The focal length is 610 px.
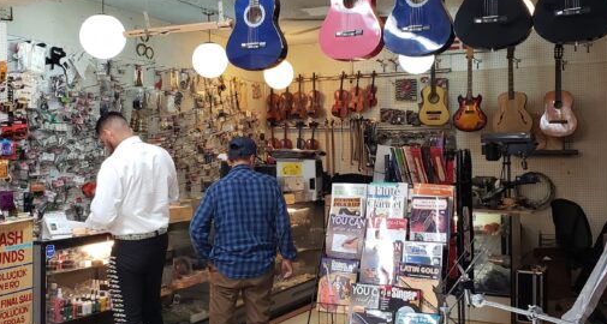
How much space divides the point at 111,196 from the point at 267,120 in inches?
216

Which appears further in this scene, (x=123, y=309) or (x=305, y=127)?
(x=305, y=127)

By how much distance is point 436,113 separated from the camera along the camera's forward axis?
299 inches

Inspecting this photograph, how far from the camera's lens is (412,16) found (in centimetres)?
320

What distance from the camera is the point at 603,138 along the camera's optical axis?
7.12m

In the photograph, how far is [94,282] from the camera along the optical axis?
4.14m

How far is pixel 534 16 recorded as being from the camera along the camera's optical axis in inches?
117

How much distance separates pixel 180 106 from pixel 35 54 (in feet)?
6.76

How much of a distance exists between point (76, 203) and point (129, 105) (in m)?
1.26

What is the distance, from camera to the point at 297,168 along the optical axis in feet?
19.1

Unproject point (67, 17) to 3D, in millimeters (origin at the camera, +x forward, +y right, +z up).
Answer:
(5905, -2296, 1411)

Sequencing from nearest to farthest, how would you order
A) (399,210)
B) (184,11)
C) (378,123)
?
1. (399,210)
2. (184,11)
3. (378,123)

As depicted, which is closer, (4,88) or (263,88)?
(4,88)

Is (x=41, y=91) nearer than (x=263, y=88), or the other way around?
(x=41, y=91)

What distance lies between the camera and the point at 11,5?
502 cm

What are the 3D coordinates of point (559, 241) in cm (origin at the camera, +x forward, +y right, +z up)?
(646, 265, -83)

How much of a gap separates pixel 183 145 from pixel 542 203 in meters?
4.26

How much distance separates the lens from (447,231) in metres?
3.17

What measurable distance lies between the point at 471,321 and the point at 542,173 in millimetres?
2316

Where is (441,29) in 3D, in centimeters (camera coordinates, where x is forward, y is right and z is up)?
(311, 69, 67)

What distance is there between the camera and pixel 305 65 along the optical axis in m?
8.86

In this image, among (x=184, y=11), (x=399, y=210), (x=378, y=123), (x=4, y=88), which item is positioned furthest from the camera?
(x=378, y=123)

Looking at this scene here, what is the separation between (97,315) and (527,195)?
17.2 feet
